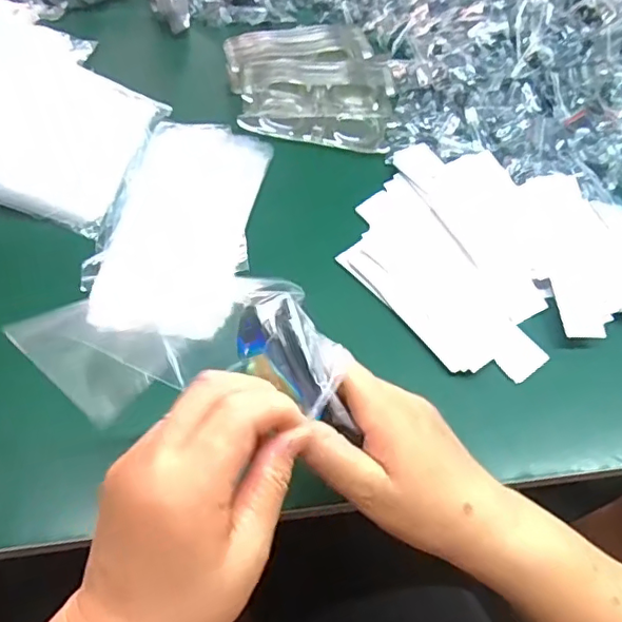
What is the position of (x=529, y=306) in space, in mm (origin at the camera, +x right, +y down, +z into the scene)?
(183, -4, 492)

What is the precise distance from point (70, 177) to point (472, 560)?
486 millimetres

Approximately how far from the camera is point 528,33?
2.074ft

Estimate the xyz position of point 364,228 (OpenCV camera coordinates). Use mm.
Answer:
(48, -75, 530)

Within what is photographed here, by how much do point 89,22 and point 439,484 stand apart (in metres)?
0.695

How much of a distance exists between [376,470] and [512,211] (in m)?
0.323

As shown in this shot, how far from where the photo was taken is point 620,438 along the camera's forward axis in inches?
17.31

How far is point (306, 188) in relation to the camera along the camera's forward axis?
0.559 metres

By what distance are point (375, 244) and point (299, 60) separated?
0.250m

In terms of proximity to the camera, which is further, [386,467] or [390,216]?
[390,216]

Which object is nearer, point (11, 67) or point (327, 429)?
point (327, 429)

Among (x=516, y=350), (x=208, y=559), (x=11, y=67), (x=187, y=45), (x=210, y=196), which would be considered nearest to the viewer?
(x=208, y=559)

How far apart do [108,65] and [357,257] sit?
412 mm

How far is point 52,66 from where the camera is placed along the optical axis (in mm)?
606

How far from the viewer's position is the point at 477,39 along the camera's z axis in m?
0.643

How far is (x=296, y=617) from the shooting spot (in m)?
0.559

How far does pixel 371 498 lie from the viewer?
30.2 cm

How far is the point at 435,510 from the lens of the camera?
300mm

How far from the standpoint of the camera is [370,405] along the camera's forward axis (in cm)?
31.8

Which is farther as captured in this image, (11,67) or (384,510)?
(11,67)

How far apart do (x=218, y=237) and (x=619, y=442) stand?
14.08 inches

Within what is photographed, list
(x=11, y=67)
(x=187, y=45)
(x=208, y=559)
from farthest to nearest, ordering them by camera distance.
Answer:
(x=187, y=45)
(x=11, y=67)
(x=208, y=559)

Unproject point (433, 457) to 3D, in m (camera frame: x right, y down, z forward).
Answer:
(0.065, 0.077, 0.310)
